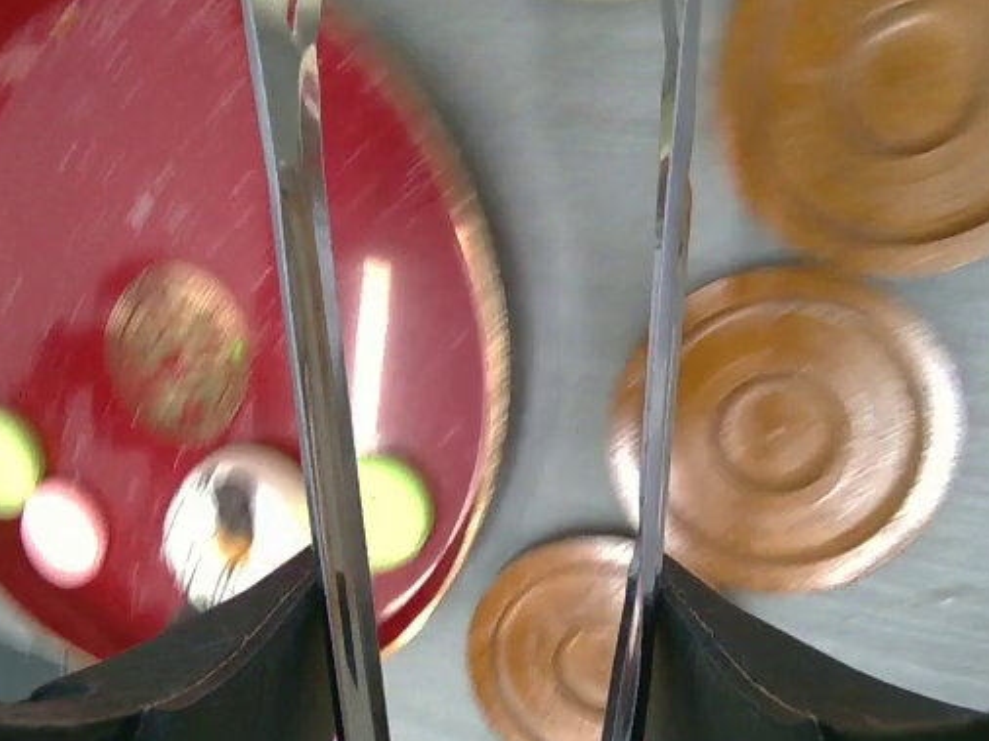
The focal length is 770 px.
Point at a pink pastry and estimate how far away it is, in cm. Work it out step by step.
Position in the image: (63, 524)
Edges: (29, 499), (98, 568)
Span in pixels = √((98 - 29)² + (568 - 499)²) = 98 px
Actual span ≈ 4.6 cm
Distance from the camera = focal length · actual span / span in pixels = 770 · 4.6 / 98 = 36.1 cm
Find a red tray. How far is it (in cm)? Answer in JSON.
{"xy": [67, 143], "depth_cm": 30.7}
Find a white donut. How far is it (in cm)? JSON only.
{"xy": [237, 515], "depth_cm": 28.7}
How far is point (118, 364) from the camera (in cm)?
32.8
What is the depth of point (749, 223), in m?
0.243
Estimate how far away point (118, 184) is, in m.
0.305
